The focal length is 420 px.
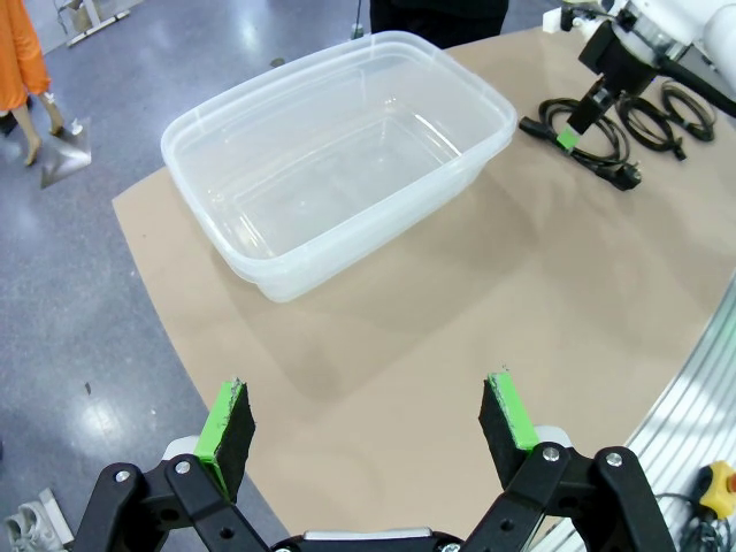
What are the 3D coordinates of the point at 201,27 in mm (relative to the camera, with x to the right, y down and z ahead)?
(-1015, -1583, 2095)

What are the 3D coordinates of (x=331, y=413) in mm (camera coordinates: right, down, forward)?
(-32, 121, 375)

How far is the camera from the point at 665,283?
46.4cm

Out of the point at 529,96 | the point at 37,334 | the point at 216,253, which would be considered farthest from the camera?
the point at 37,334

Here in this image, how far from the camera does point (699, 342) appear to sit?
59.1cm

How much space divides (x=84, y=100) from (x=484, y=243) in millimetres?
2374

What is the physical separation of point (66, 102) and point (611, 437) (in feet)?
8.941

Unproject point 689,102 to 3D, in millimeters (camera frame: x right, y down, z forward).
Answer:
(726, -406, 669)

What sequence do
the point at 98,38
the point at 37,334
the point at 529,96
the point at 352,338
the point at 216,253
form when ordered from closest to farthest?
the point at 352,338 → the point at 216,253 → the point at 529,96 → the point at 37,334 → the point at 98,38

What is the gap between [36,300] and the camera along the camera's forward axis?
51.27 inches

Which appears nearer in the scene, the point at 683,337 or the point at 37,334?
the point at 683,337

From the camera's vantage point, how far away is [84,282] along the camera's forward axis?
135.2 cm

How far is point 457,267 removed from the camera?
44.9 centimetres

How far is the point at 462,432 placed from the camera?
37.4 centimetres

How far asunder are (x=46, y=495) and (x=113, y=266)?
2.946 ft

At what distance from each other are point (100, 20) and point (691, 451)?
3.707m

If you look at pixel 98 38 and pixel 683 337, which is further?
pixel 98 38

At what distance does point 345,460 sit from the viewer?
1.173 feet

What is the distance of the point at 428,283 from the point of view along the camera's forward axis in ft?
1.439

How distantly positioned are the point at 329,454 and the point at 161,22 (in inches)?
114.12

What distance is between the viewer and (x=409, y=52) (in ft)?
1.448

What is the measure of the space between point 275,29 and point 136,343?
1.892 metres

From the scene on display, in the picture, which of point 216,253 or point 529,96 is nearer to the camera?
point 216,253
